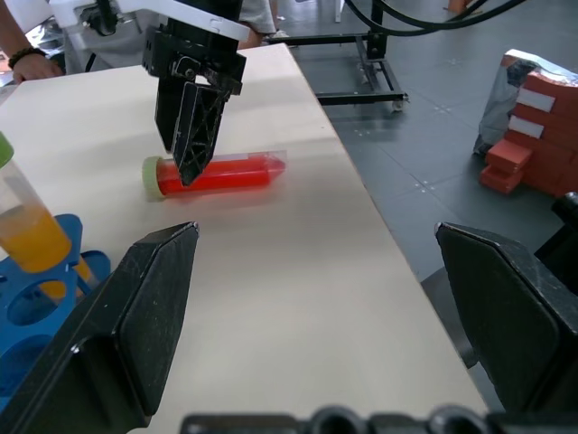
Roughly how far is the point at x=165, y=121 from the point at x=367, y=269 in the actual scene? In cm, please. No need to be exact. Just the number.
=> 17
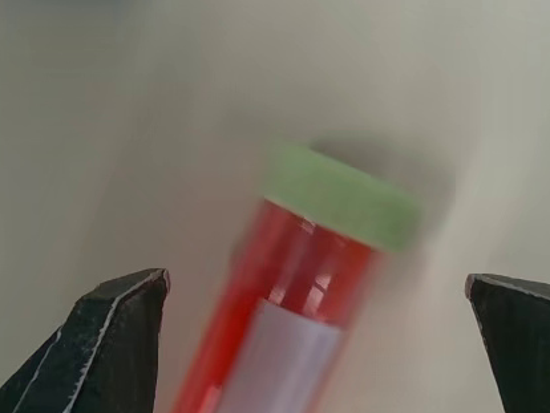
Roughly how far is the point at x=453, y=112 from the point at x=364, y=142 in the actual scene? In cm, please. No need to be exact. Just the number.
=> 2
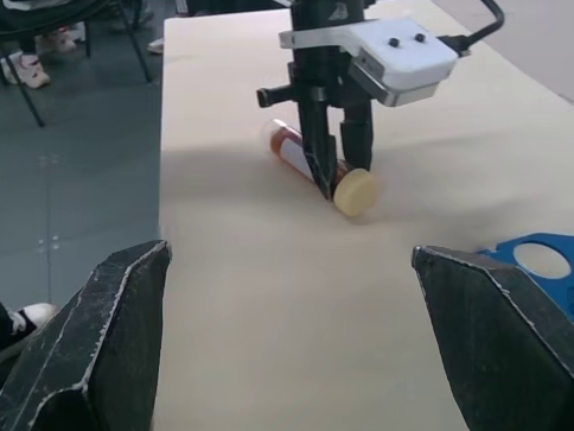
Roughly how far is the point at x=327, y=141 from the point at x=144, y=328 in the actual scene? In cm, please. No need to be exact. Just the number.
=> 25
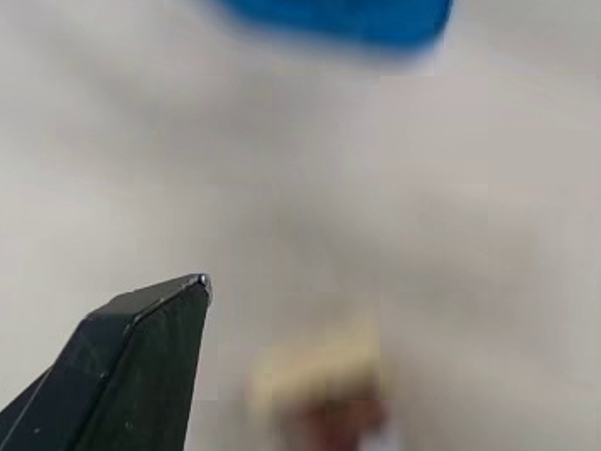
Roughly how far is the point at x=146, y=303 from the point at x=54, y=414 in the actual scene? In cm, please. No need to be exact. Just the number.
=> 2
